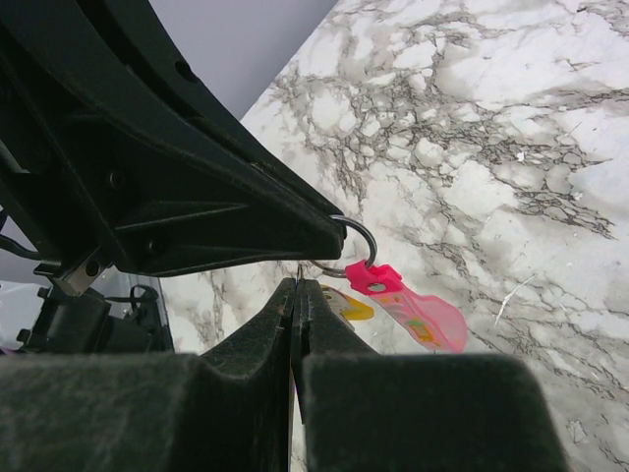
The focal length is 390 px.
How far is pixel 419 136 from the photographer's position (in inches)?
14.83

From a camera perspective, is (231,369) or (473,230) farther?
(473,230)

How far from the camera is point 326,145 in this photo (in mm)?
467

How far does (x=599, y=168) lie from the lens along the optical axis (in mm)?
258

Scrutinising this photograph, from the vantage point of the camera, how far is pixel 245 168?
0.127 meters

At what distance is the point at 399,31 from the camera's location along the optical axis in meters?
0.475

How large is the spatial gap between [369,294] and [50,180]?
12.4cm

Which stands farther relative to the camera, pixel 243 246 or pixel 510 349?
pixel 510 349

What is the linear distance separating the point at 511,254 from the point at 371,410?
0.897 feet

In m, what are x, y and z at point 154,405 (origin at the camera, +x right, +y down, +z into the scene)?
(-0.013, 0.014, 0.031)

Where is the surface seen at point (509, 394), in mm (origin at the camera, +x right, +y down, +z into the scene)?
(16, 13, 32)

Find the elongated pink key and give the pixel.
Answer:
[415,312]

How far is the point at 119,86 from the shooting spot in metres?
0.110

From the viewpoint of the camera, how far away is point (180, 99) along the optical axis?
0.126m

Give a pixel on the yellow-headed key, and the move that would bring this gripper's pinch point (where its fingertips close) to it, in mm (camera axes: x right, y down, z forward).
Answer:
(346,304), offset (20, 12, 25)

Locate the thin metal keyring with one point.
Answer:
[360,234]

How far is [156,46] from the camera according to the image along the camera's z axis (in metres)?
0.126

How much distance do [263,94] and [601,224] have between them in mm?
537

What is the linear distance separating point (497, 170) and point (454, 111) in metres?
0.087

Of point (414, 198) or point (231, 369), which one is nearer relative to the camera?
point (231, 369)
